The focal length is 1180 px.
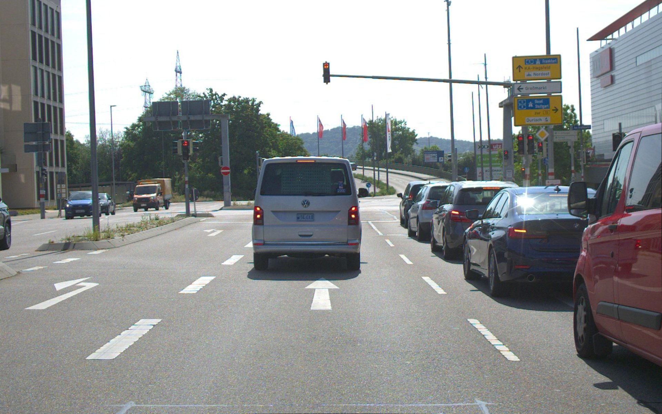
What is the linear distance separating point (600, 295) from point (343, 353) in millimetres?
2321

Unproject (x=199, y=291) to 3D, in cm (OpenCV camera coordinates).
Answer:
(-177, 121, 1624)

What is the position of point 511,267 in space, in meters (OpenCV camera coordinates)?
(2.30, 0.80, 14.84)

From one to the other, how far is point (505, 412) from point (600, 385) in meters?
1.31

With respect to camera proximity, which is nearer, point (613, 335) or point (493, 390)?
point (493, 390)

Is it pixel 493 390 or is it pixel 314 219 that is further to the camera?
pixel 314 219

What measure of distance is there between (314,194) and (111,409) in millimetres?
11800

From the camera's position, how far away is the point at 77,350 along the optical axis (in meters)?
10.5

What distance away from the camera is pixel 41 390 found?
28.0ft

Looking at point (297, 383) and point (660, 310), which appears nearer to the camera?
point (660, 310)

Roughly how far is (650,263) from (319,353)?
3.35 metres

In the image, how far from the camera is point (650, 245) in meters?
8.18

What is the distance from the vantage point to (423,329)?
1209 centimetres

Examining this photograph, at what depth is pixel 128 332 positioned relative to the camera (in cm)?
1182

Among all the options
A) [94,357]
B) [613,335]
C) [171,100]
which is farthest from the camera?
[171,100]

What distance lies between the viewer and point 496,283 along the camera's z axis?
623 inches

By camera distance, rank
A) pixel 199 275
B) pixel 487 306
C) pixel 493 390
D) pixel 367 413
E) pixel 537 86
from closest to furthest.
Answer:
pixel 367 413
pixel 493 390
pixel 487 306
pixel 199 275
pixel 537 86

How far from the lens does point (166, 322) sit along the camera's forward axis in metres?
12.6

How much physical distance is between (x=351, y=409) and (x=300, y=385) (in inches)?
37.0

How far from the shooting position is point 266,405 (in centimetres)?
806

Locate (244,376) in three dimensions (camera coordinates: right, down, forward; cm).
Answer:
(-66, 135, 927)

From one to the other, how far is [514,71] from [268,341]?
1505 inches

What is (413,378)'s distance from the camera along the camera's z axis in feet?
29.9
